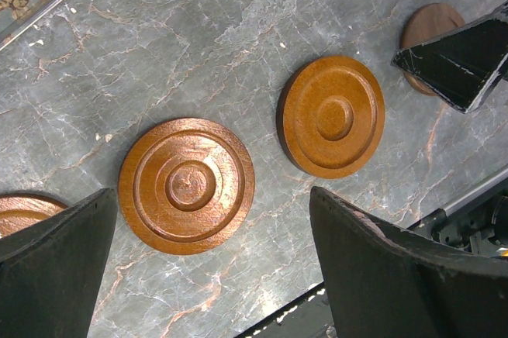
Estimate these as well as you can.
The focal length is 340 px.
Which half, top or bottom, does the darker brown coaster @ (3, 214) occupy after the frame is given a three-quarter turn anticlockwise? top
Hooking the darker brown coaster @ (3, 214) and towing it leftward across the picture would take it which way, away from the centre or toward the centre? away from the centre
